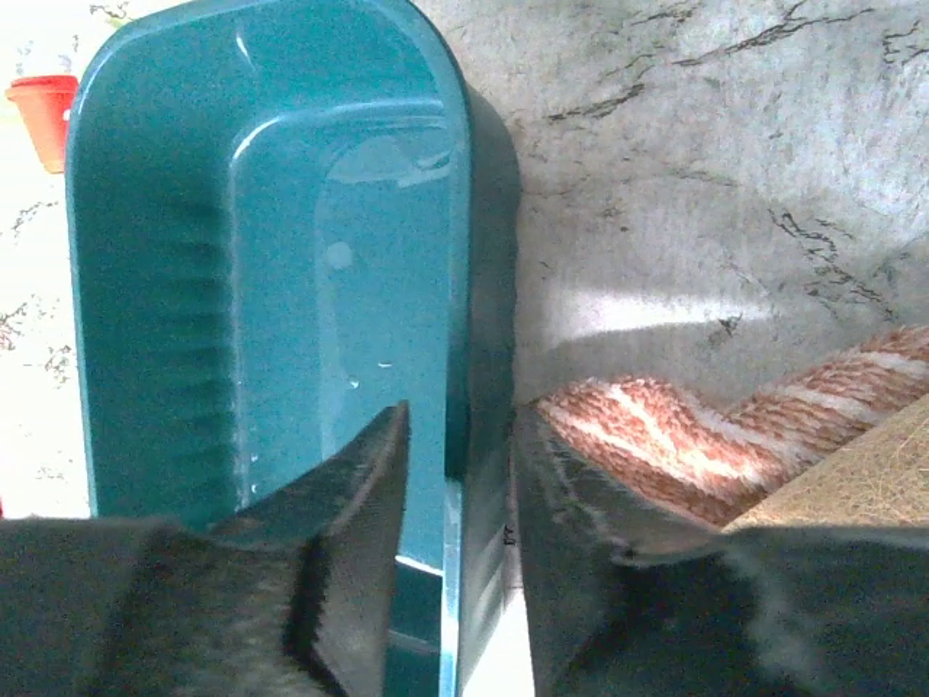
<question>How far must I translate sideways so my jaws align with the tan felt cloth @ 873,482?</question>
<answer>9.2 centimeters to the right.</answer>
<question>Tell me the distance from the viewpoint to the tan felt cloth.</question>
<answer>About 12.0 centimeters.</answer>
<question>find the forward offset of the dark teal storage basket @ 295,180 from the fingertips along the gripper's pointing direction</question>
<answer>About 12.0 centimeters.</answer>
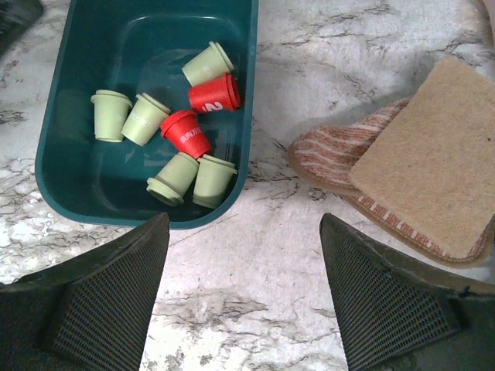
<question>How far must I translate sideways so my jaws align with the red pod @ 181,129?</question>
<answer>5.4 centimeters to the left.</answer>
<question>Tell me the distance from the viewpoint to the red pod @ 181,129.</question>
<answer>About 26.8 centimeters.</answer>
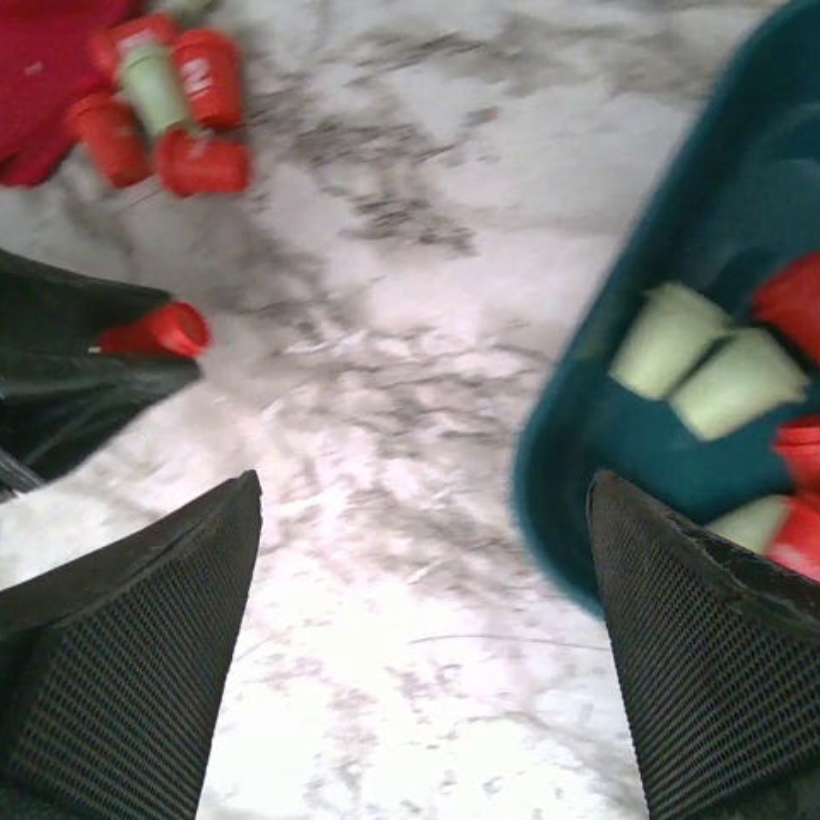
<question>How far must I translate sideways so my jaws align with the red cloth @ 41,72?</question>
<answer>23.6 centimeters to the left.</answer>
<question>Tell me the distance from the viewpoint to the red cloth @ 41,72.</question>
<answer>About 40.8 centimeters.</answer>
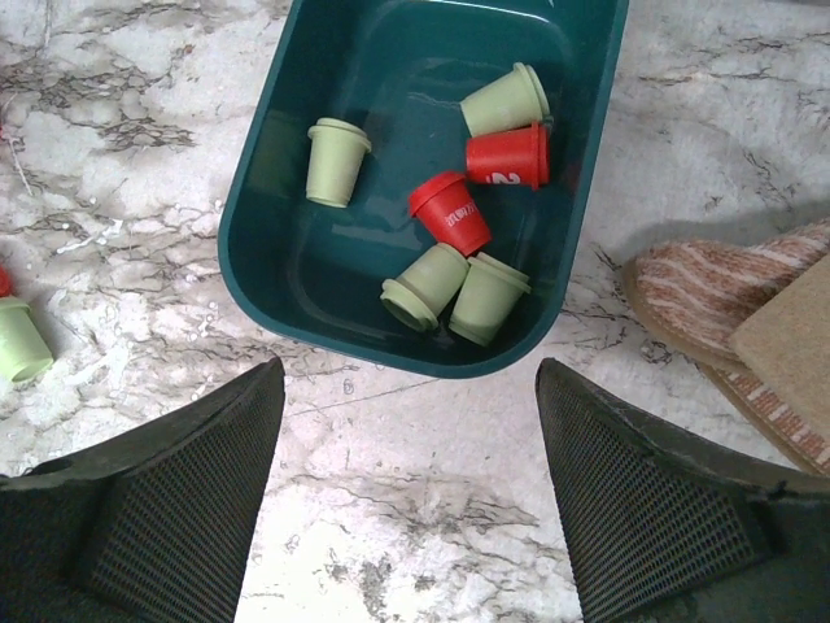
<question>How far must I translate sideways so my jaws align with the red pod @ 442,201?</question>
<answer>1.9 centimeters to the right.</answer>
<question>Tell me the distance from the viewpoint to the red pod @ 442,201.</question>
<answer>About 26.8 centimeters.</answer>
